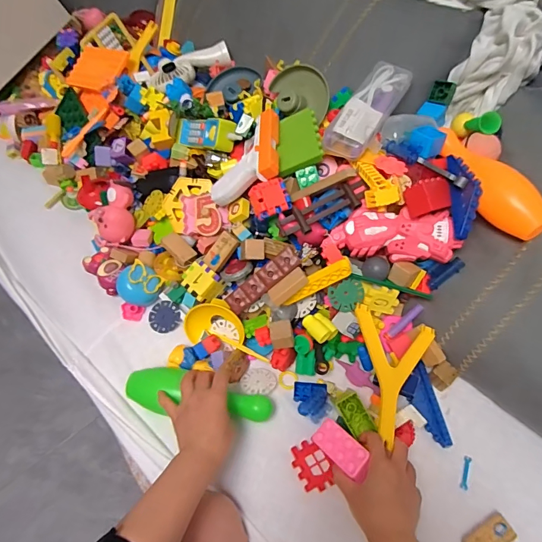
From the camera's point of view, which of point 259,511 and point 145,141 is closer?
point 259,511

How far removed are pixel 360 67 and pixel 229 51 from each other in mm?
262

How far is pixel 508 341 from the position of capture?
0.532 metres

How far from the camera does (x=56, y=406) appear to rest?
38.06 inches

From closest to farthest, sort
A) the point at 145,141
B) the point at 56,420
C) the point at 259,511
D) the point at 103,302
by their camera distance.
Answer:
the point at 259,511 < the point at 103,302 < the point at 145,141 < the point at 56,420

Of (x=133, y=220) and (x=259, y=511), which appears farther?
(x=133, y=220)

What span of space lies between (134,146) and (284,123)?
289 millimetres

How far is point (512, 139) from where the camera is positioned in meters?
0.592

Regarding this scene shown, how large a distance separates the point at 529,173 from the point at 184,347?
54.6 centimetres

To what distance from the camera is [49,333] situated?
680 mm

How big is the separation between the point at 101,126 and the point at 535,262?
0.763m

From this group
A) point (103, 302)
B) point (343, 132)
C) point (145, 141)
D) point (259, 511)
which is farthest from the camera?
point (145, 141)

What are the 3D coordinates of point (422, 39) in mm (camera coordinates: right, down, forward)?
(239, -364, 648)

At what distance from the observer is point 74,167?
32.01 inches

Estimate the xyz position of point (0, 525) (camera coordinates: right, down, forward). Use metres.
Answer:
(-0.566, 0.532, 0.826)

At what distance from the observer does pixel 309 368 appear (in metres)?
0.590

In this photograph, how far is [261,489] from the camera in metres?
0.510

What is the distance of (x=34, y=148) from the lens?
33.19 inches

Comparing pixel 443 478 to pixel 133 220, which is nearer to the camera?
pixel 443 478

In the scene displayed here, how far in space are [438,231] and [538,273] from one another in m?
0.133

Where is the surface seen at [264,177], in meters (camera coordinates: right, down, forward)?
(-0.009, -0.132, 0.577)

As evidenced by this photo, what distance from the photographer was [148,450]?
55.9 cm

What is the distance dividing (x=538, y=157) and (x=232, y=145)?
1.445 feet
